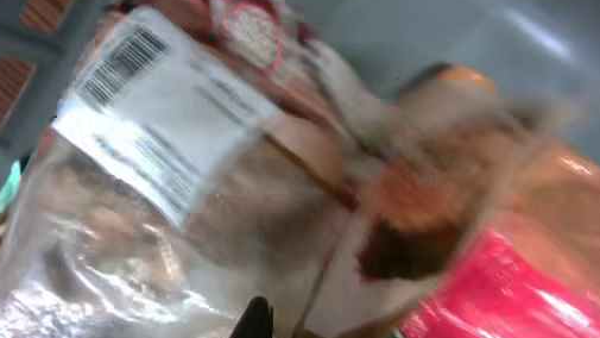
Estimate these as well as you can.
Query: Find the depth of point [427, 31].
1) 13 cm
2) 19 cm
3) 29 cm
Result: 1
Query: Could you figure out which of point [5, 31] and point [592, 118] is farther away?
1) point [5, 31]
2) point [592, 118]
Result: 2
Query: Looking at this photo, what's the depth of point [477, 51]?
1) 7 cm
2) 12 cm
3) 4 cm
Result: 2
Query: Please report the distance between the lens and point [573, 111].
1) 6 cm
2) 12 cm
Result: 2
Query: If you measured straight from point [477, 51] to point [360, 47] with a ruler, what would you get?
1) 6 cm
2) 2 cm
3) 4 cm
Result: 3
